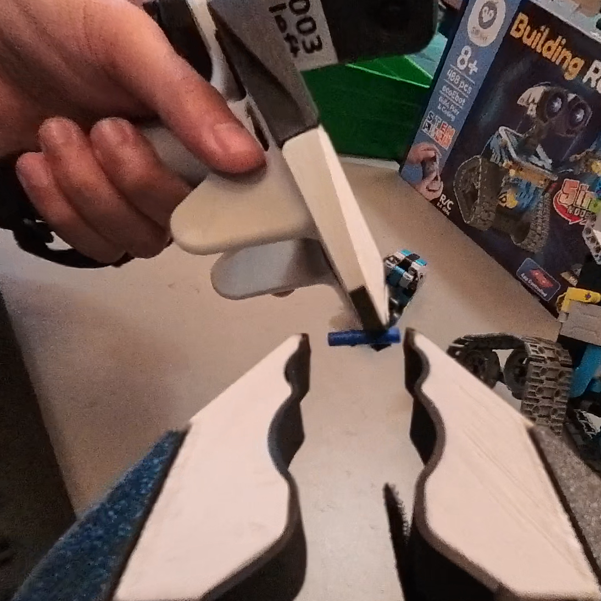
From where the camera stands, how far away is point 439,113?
0.570 metres

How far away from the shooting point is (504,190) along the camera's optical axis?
517mm

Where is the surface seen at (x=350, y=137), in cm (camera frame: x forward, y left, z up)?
(61.1, -7.4, 19.8)

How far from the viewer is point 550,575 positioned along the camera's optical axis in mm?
54

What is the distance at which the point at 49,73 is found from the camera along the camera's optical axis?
0.632 feet

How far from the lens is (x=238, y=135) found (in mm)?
159

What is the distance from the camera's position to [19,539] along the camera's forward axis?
0.168m

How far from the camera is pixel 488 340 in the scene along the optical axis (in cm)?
30.2

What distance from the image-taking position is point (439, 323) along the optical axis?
0.402 m

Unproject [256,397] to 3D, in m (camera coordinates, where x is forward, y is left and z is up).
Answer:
(0.103, 0.009, -0.024)

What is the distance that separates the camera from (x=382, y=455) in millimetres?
265
